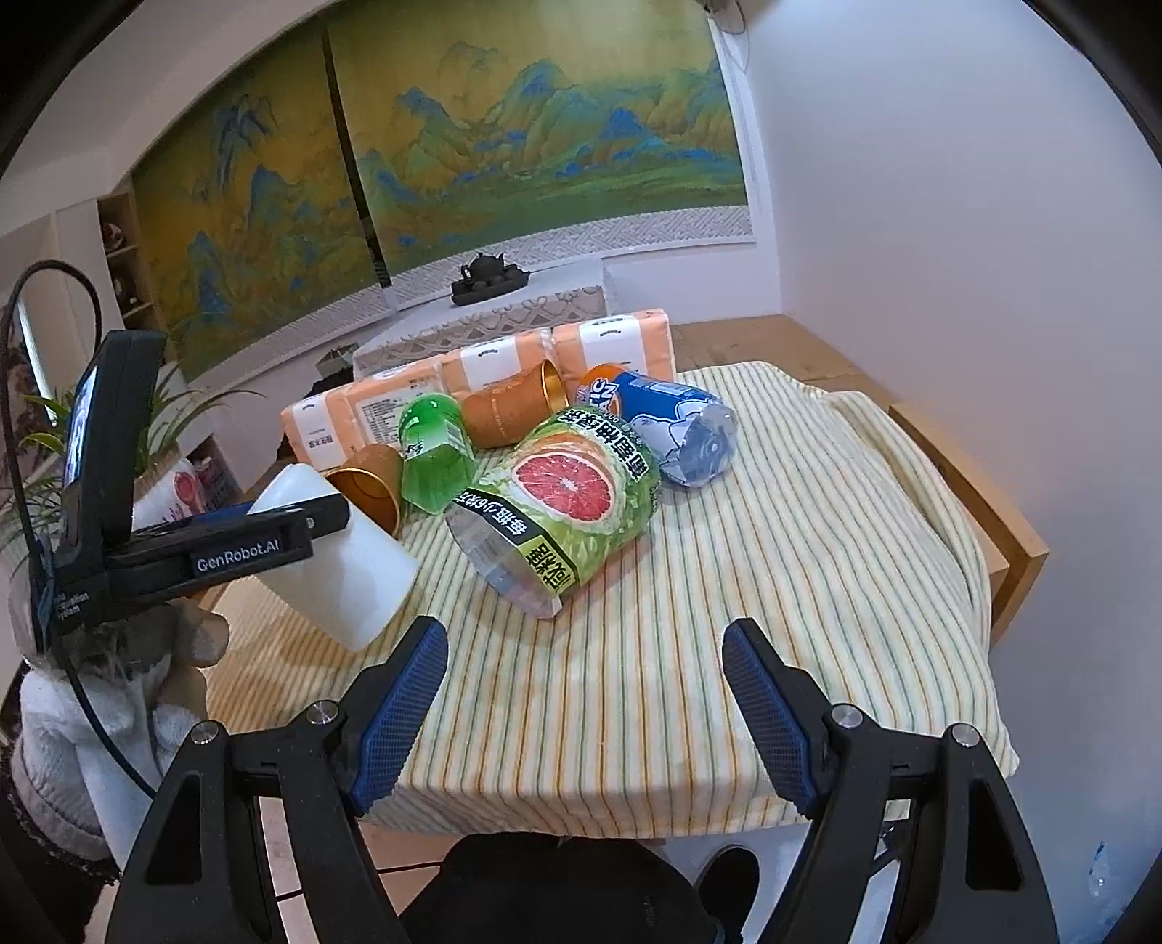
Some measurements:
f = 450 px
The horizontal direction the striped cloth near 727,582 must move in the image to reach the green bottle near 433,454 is left.
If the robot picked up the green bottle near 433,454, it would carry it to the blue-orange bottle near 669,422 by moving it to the right in the frame.
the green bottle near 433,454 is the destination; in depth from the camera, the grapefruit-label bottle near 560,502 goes farther
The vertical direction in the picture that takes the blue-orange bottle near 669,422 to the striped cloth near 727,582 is down.
